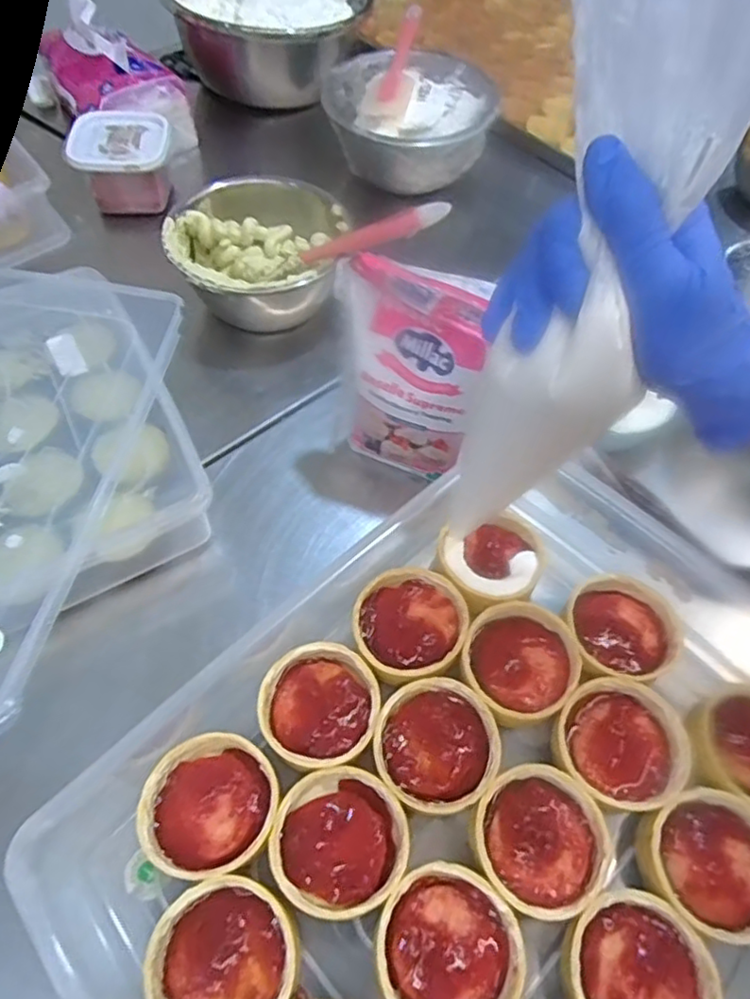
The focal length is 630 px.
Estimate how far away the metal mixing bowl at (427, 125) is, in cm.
73.2
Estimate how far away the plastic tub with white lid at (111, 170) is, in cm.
70.8
